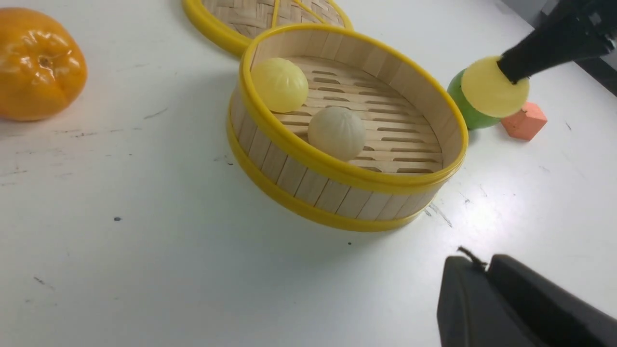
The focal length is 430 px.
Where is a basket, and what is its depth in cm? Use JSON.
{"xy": [338, 166], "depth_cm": 32.7}
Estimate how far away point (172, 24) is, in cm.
49.3
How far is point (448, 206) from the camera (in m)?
0.440
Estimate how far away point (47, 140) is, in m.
0.330
